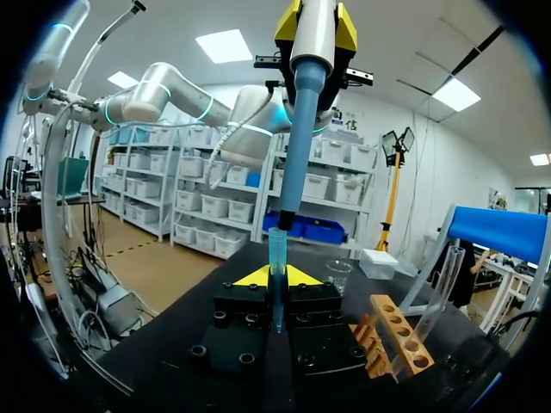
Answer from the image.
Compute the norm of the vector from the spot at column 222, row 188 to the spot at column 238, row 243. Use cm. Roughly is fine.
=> 91 centimeters
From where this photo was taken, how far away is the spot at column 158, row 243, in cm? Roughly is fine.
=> 205 centimeters
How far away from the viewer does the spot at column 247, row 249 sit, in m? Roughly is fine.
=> 0.62 meters
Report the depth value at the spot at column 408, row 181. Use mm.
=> 2103 millimeters
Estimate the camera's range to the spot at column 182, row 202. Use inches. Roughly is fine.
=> 80 inches
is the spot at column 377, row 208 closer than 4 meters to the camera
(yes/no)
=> yes
